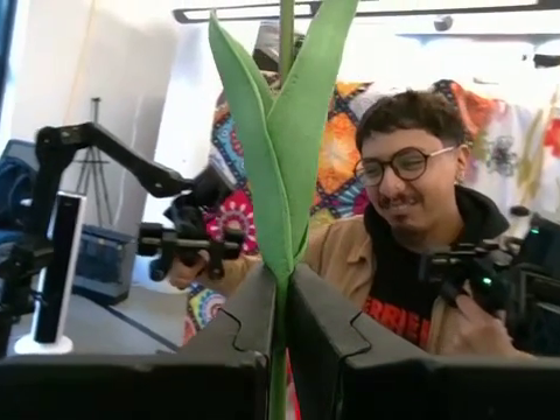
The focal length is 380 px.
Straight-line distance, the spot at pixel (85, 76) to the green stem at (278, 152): 360.0 centimetres.
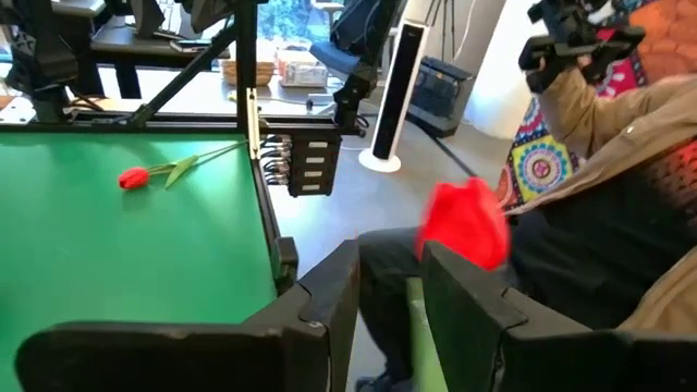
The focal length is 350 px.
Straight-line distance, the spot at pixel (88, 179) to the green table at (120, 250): 20.2 centimetres.
